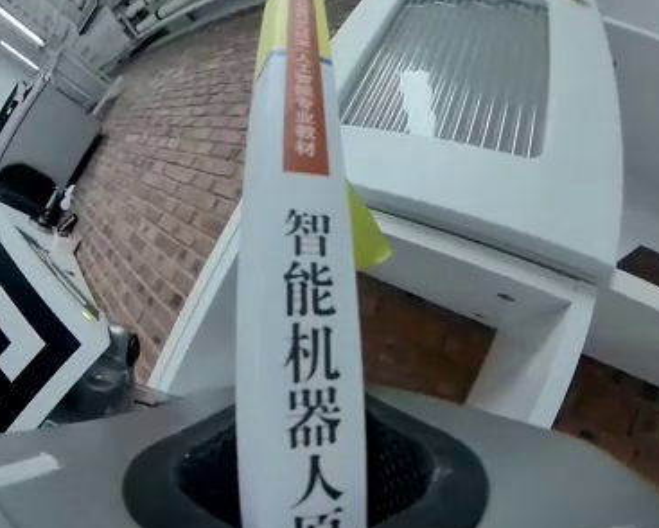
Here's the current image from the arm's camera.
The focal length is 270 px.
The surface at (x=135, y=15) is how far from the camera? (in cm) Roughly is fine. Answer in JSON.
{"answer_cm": 145}
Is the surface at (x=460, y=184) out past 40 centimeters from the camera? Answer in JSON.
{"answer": false}
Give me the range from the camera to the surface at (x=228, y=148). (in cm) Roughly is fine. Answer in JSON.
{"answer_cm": 81}
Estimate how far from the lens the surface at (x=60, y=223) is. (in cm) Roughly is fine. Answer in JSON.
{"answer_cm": 124}
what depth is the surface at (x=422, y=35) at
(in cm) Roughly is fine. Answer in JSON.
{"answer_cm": 24}
